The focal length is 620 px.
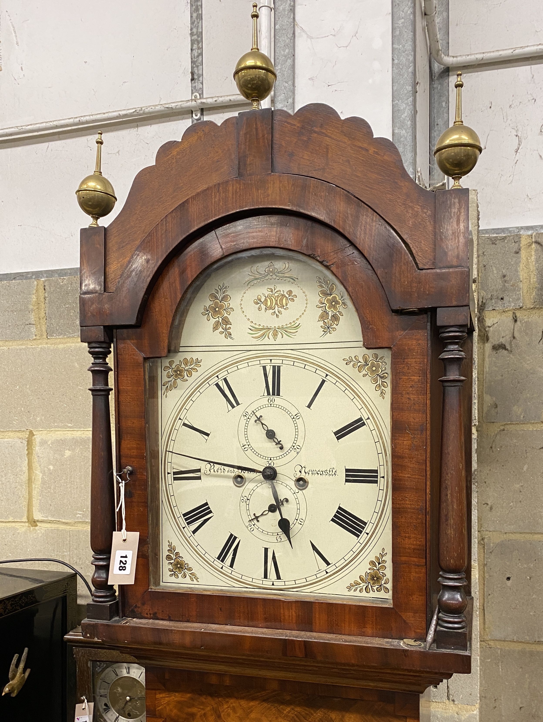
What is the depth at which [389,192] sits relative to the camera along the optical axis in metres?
0.75

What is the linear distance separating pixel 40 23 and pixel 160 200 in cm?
110

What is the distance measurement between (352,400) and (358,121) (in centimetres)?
35

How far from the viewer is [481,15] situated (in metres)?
1.30

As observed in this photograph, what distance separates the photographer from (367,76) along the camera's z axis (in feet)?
3.64

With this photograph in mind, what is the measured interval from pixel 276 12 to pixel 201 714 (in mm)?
1188

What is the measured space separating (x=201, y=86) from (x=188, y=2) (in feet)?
0.69

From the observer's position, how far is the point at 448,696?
1.19 meters

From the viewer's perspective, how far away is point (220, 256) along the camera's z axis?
2.68 feet

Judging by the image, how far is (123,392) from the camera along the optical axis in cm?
85

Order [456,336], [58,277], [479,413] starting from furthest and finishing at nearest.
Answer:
[58,277] → [479,413] → [456,336]

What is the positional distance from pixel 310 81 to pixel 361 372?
642 millimetres

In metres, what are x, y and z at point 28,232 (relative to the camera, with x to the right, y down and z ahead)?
(-0.62, -0.33, 1.60)

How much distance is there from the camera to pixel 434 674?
0.73 meters

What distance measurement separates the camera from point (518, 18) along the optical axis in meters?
1.28

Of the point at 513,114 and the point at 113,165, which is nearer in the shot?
the point at 513,114

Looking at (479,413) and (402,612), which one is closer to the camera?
(402,612)

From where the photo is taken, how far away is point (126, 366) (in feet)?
2.81

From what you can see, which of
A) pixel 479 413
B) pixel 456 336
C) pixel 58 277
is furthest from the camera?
pixel 58 277

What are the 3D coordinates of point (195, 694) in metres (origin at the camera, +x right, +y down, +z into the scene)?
(-0.11, 0.47, 0.87)

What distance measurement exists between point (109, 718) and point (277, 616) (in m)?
0.76

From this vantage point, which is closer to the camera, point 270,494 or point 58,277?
point 270,494

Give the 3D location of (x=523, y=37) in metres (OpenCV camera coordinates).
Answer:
(0.52, -0.66, 1.28)
